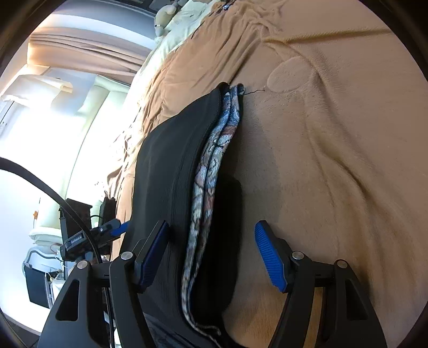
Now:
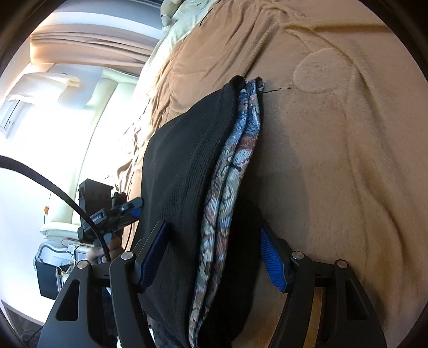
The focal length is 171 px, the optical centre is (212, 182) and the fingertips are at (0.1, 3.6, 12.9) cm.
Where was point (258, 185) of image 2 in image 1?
[238, 169]
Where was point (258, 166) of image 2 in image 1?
[237, 151]
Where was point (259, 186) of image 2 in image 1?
[239, 169]
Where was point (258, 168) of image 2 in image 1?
[238, 154]
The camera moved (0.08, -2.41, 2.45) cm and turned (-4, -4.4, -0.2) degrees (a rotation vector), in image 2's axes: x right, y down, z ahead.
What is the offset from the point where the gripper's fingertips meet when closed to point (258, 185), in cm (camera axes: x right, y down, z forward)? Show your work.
In image 1: (238, 169)
Lens distortion: small
With the camera's turn undone = (238, 169) rotated by (4, 4.4, 0.2) degrees = (252, 157)
Shift in y = 157 − 185 = -28 px
Pixels from centre = 157 − 182 = -25 px
Depth = (focal length × move down − pixels from centre × move ahead) / shift = (171 × (-2.41) − (-25) × 2.45) / (-28) = (-412.11 − (-61.25)) / (-28) = -350.86 / (-28) = 12.5 cm
Right of the camera = (x − centre x) × depth / focal length = (258 − 212) × 12.5 / 171 = 3.4 cm
Down from the camera = (y − centre y) × depth / focal length = (185 − 182) × 12.5 / 171 = 0.2 cm
Offset = (right, down, depth) − fingertips = (3.4, 0.2, 12.5) − (0.1, 3.6, 12.9) = (3.3, -3.4, -0.4) cm
If I closed now, would that point be between the fingertips? no
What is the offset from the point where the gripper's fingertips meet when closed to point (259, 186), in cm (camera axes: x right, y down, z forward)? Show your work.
In image 1: (239, 169)
Lens distortion: small
With the camera's turn undone = (239, 169) rotated by (4, 4.4, 0.2) degrees = (253, 157)
Shift in y = 157 − 186 = -29 px
Pixels from centre = 157 − 182 = -25 px
Depth = (focal length × move down − pixels from centre × move ahead) / shift = (171 × (-2.41) − (-25) × 2.45) / (-29) = (-412.11 − (-61.25)) / (-29) = -350.86 / (-29) = 12.1 cm
Right of the camera = (x − centre x) × depth / focal length = (259 − 212) × 12.1 / 171 = 3.3 cm
Down from the camera = (y − centre y) × depth / focal length = (186 − 182) × 12.1 / 171 = 0.3 cm
Offset = (right, down, depth) − fingertips = (3.3, 0.3, 12.1) − (0.1, 3.6, 12.9) = (3.2, -3.3, -0.8) cm
If I closed now, would that point be between the fingertips? no
